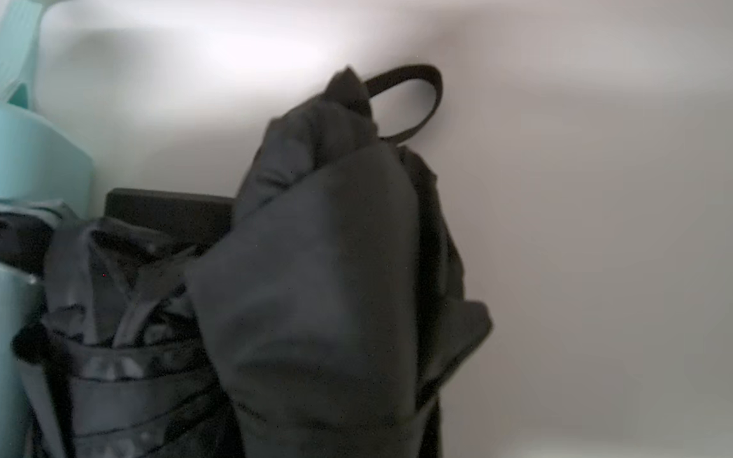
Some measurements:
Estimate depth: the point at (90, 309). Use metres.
around 0.084 m
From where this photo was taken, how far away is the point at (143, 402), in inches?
around 3.2 in
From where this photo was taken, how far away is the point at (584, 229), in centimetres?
around 12.8 cm
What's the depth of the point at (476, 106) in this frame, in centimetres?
around 12.9 cm
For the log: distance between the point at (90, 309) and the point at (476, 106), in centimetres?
around 11.1 cm
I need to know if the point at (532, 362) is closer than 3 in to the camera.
no
